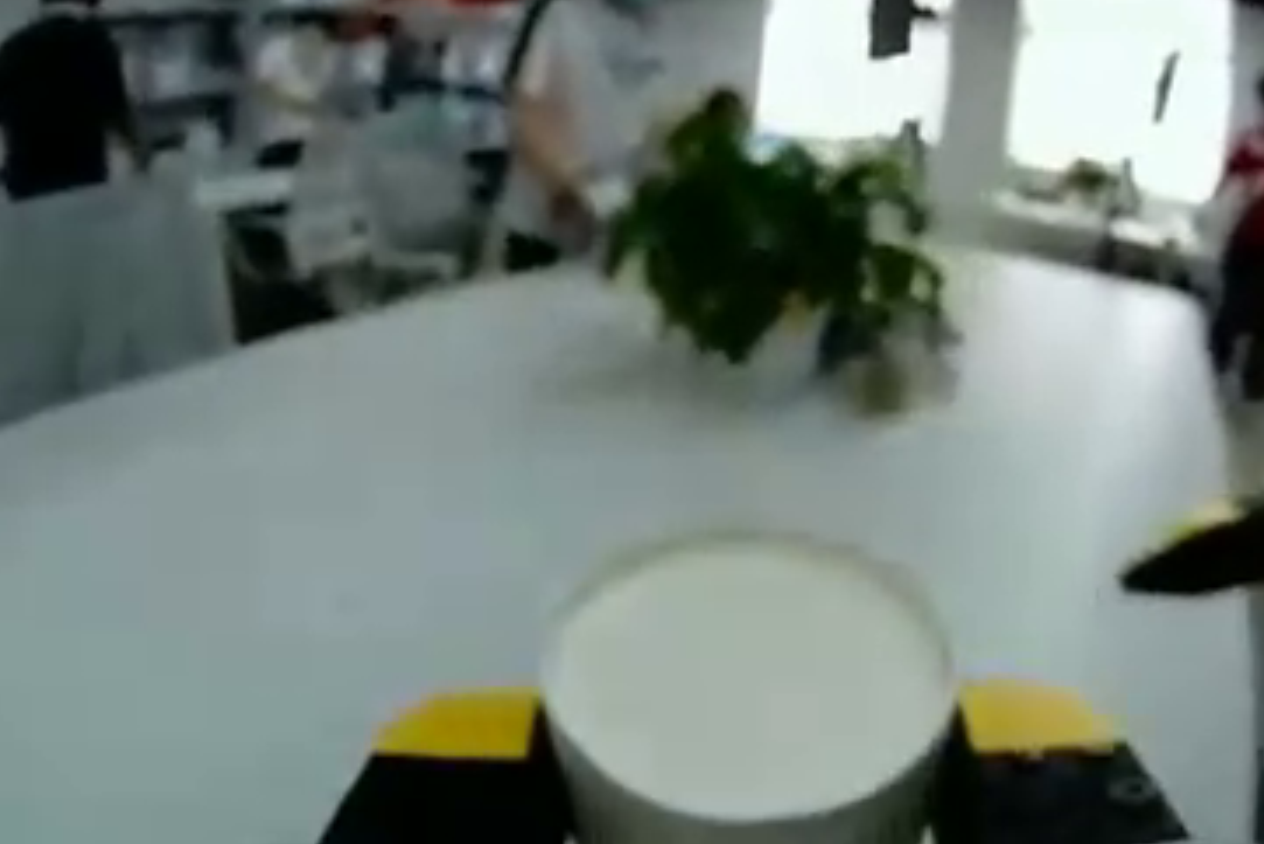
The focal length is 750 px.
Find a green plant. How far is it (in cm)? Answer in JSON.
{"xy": [740, 243], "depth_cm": 76.2}
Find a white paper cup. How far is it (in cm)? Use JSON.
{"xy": [747, 691], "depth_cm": 8.7}
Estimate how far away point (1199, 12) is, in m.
3.884
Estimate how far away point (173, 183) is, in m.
0.795
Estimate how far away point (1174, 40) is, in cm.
402.2
